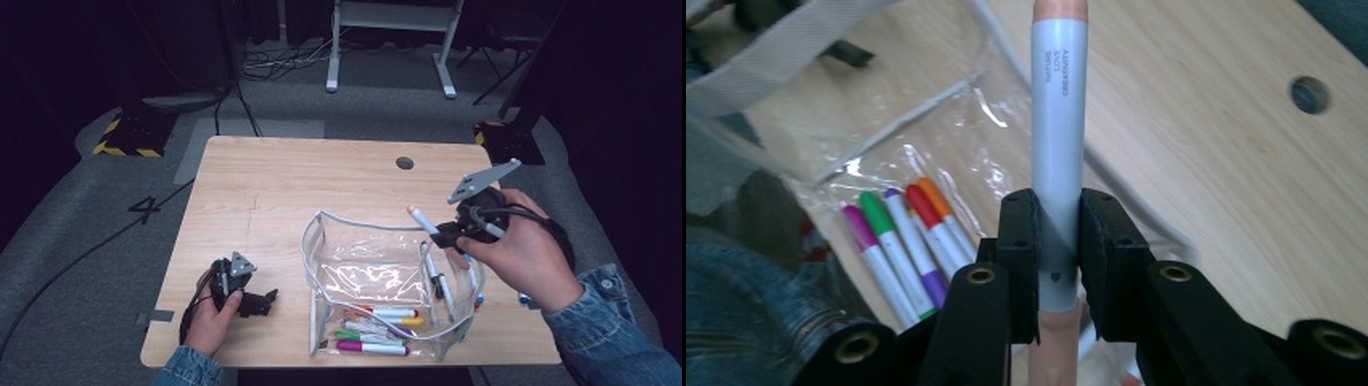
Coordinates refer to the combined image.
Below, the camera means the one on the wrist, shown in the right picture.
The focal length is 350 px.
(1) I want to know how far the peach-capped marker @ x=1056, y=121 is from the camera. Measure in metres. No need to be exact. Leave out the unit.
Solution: 0.10
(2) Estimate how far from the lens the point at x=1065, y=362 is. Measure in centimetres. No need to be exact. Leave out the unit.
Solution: 12
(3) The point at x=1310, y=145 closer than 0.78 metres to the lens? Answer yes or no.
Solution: Yes.
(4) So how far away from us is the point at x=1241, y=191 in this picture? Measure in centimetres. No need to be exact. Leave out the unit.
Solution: 37
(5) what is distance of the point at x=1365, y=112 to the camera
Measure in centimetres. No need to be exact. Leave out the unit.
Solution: 40
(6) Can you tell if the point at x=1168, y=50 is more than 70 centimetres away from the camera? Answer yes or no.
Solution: No.
